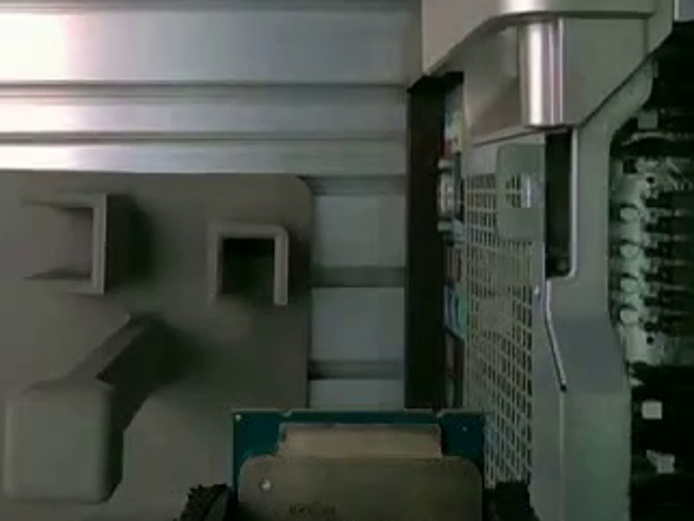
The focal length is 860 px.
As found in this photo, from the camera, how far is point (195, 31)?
0.360 metres

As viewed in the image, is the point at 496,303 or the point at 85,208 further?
the point at 85,208

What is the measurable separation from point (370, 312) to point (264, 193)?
0.069 meters

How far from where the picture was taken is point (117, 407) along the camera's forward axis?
232 mm

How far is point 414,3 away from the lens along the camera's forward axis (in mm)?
365

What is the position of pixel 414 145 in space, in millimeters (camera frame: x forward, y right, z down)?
(352, 27, -47)

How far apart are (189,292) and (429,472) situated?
0.743ft

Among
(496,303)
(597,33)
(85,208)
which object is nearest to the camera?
(597,33)

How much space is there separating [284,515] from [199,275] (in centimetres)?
22.0

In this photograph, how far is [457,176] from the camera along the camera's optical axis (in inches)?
13.07

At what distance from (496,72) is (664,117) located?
0.361ft

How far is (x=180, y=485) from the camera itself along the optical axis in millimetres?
369

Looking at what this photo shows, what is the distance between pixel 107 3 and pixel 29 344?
0.149 meters

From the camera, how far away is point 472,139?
1.003 feet

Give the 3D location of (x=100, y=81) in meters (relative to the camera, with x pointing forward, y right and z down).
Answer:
(0.359, -0.106, -0.077)

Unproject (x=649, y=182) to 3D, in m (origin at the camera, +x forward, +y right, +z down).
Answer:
(0.357, 0.124, -0.033)

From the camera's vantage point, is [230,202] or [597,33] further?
[230,202]

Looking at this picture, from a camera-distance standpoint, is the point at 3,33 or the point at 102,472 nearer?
the point at 102,472

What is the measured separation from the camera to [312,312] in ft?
1.224

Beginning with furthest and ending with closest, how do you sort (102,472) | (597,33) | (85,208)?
(85,208)
(102,472)
(597,33)

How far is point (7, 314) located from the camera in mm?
358

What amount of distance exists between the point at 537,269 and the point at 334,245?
15.5cm

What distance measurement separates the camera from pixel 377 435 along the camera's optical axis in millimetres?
160
